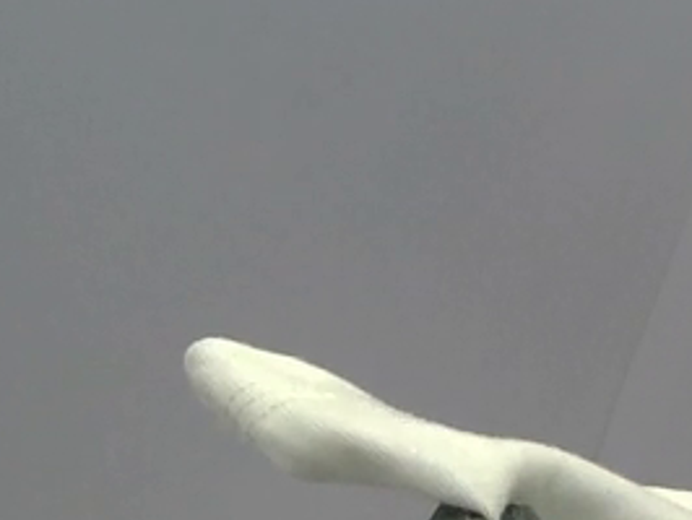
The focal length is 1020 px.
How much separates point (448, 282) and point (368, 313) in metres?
0.084

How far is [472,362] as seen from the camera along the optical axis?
981mm

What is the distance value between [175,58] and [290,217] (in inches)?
5.93

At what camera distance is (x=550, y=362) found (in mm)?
1040

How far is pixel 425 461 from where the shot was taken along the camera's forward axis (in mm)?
148

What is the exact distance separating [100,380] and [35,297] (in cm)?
8.5

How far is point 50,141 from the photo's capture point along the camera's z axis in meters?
0.702

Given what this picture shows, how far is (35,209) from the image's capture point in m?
0.713

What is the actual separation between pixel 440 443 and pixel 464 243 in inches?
30.25

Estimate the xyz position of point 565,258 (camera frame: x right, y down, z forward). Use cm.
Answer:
(21.4, -0.2, 98.6)

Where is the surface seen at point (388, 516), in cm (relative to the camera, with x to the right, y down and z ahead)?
(4.3, 25.7, 101.0)

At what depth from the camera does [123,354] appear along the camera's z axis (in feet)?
2.583

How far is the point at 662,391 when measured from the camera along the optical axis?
1.072m

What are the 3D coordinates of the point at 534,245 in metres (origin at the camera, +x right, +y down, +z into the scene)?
(0.178, -0.013, 0.958)

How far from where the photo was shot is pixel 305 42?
0.763 meters

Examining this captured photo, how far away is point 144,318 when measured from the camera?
78.4 cm

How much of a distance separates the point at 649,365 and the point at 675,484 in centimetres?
13.4
